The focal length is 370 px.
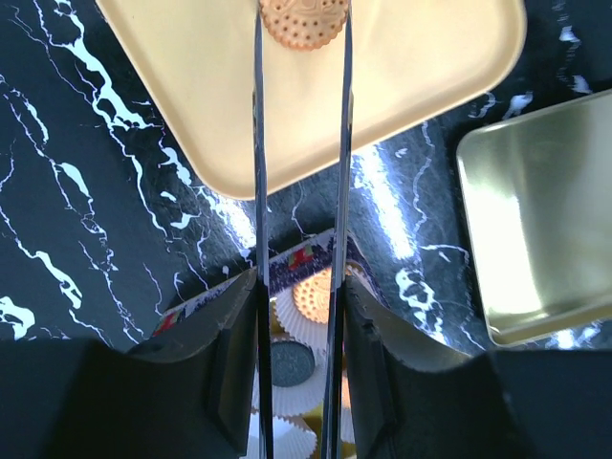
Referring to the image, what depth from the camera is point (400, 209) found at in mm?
273

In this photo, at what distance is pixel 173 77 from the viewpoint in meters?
0.234

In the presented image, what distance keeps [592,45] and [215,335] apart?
11.56 inches

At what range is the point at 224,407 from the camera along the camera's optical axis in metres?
0.077

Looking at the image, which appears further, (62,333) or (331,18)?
(62,333)

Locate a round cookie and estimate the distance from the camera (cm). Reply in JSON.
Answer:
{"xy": [302, 21], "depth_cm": 21.2}

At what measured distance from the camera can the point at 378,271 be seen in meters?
0.289

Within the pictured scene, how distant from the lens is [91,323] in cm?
29.8

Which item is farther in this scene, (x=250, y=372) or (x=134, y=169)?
(x=134, y=169)

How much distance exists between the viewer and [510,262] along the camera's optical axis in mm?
288

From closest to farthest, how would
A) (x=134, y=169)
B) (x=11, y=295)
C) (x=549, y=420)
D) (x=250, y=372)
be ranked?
(x=549, y=420) < (x=250, y=372) < (x=134, y=169) < (x=11, y=295)

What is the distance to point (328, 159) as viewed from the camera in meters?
0.249

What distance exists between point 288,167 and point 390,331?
0.605ft

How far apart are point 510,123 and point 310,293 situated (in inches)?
7.16

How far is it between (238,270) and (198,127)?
108 millimetres

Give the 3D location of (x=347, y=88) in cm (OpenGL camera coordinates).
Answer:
(2.6, 9.2, -23.7)

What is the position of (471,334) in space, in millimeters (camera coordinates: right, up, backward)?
(139, -86, -313)

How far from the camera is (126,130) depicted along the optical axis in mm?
247
